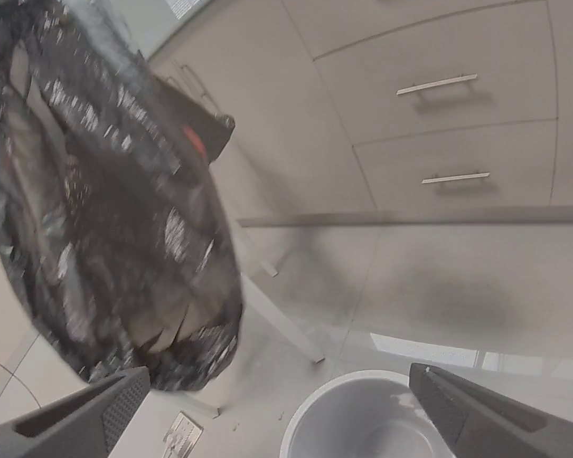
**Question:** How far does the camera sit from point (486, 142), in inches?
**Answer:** 18.9 inches from the camera.

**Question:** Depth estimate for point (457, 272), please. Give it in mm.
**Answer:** Maybe 638 millimetres.

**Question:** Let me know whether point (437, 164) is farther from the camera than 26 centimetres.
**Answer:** Yep

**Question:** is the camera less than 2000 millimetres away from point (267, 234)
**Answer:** Yep

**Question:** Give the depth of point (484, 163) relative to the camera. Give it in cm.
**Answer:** 51.5 centimetres or so.

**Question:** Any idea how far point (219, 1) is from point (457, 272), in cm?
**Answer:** 85.6 centimetres

